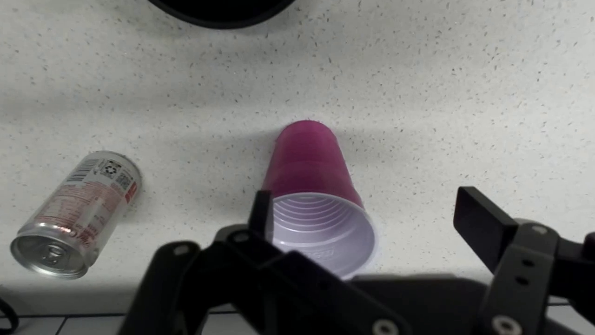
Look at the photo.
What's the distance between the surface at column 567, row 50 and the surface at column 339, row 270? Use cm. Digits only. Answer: 24.7
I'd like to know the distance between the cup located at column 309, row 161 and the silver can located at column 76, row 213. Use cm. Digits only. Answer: 18.5
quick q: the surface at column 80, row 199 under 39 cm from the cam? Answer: yes
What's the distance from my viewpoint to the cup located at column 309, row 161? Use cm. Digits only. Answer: 23.7
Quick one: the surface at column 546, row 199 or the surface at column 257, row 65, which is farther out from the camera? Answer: surface at column 546, row 199
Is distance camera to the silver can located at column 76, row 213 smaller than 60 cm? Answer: yes
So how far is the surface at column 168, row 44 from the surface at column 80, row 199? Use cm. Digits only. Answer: 14.1
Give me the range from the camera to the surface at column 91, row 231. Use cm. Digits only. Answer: 26.4
